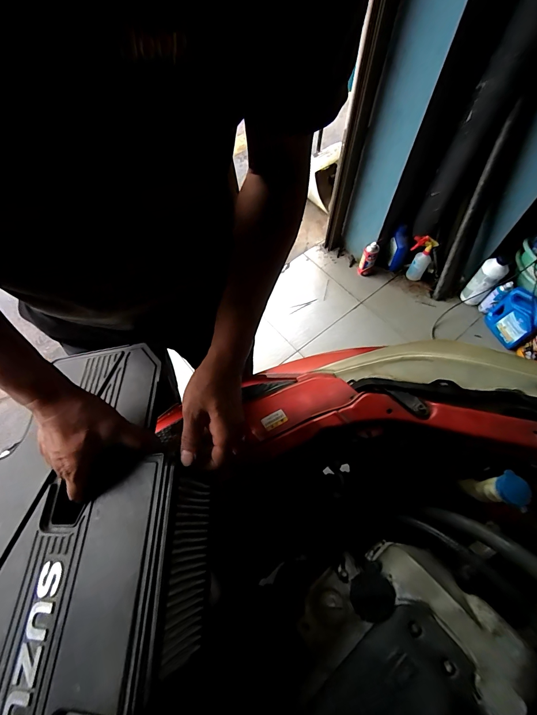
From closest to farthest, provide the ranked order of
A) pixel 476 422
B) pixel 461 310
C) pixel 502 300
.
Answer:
pixel 476 422, pixel 502 300, pixel 461 310

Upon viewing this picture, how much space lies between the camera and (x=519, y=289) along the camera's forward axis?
3.992 feet

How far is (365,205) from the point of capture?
4.438 feet

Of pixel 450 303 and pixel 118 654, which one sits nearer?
pixel 118 654

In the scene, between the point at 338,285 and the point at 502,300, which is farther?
the point at 338,285

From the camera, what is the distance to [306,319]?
4.983 feet

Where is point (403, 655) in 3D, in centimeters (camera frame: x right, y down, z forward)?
(15.9, 35.1, 39.1)

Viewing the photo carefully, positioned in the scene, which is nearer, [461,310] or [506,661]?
[506,661]

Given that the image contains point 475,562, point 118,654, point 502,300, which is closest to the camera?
point 118,654

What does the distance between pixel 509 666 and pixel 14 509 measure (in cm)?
60.9

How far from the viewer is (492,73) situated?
2.852ft

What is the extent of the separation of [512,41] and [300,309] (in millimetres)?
1018

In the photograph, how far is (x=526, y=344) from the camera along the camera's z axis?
1.23 m

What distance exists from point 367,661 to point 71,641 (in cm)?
33.9

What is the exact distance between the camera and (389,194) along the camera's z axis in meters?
1.24

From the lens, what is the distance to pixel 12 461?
43.6 centimetres

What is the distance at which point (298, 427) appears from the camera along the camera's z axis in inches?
21.19

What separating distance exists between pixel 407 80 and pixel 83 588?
4.377ft

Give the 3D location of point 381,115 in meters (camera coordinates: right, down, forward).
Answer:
(0.362, -0.778, 1.069)

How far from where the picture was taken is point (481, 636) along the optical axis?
39.7cm

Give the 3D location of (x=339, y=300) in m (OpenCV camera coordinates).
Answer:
(0.326, -0.262, 1.538)

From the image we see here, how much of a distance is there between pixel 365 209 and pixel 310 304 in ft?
1.50

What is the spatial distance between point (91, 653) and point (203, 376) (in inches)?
10.94
